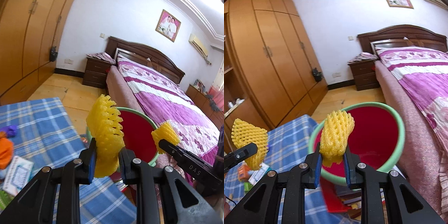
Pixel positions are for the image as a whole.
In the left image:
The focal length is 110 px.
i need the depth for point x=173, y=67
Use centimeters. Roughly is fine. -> 210 centimeters.
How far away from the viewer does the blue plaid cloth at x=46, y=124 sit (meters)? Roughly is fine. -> 0.27 meters.
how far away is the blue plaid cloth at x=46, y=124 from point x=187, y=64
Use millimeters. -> 3187 millimeters.
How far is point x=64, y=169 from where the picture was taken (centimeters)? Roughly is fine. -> 6 centimeters.
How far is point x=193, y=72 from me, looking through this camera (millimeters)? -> 2253 millimeters.
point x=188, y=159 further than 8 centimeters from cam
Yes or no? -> Yes.
